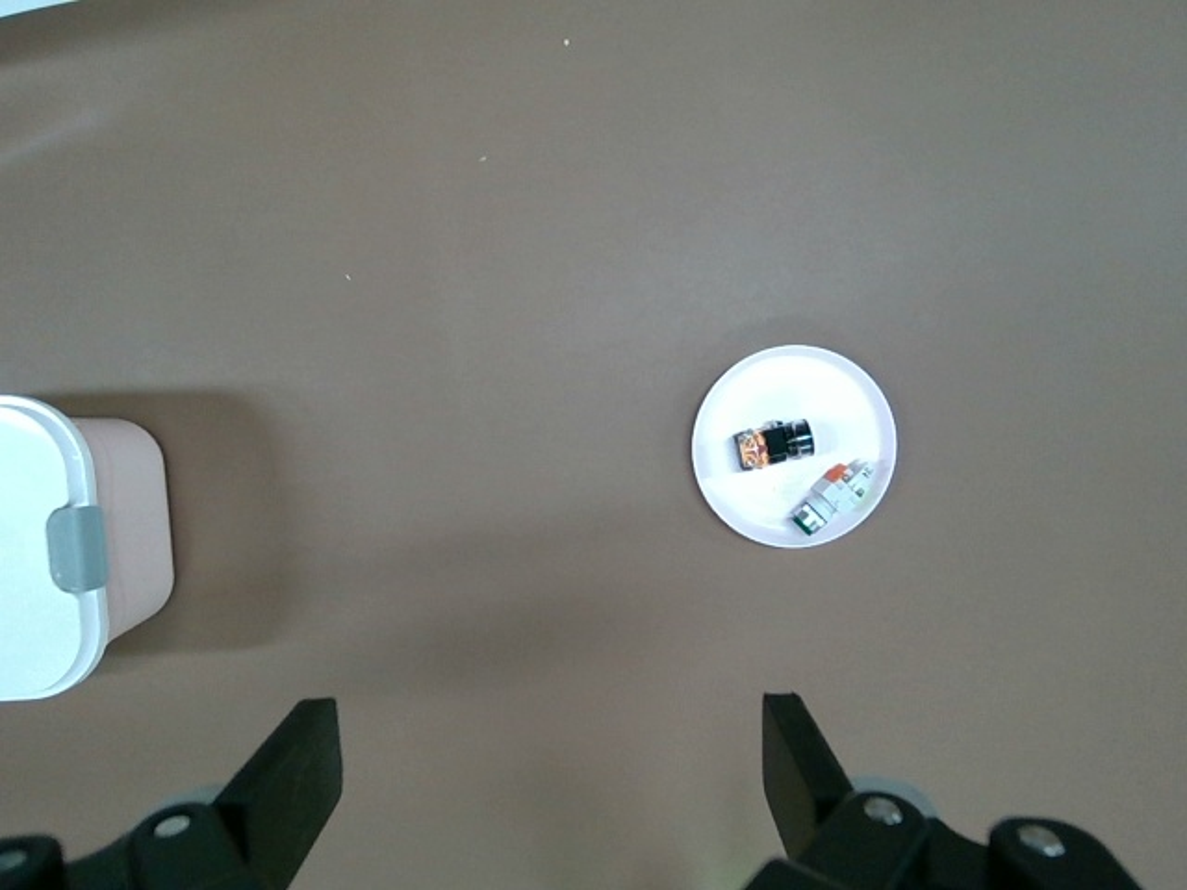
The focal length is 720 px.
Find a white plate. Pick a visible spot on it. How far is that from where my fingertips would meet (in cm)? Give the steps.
Where the fingertips would meet: pixel (550, 709), depth: about 16.4 cm
White plate: pixel (813, 384), depth: about 65.7 cm
Forward = object depth - fingertip depth = 65.7 - 16.4 = 49.3 cm
Right of the fingertips: about 20.8 cm
Down from the fingertips: about -11.8 cm
Total distance = sqrt(forward^2 + right^2 + down^2) = sqrt(49.3^2 + 20.8^2 + (-11.8)^2) = 54.8 cm
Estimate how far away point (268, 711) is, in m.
0.71
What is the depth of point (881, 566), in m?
0.67
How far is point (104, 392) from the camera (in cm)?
68.7
